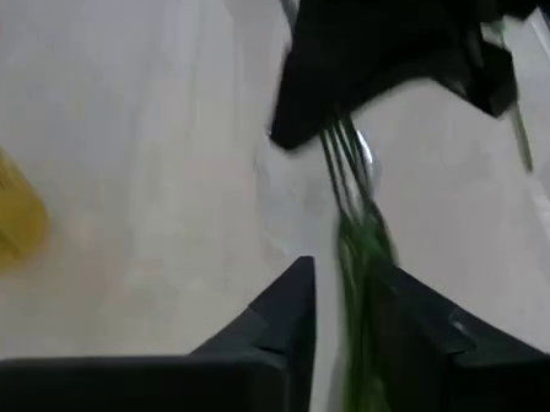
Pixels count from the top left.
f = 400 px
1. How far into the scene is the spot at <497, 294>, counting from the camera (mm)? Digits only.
272
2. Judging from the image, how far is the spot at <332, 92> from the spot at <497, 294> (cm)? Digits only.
21.5
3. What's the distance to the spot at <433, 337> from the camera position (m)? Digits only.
0.061
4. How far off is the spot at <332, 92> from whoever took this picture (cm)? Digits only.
14.6
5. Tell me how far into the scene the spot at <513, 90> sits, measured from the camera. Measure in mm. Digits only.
152
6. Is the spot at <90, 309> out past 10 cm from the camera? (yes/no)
yes
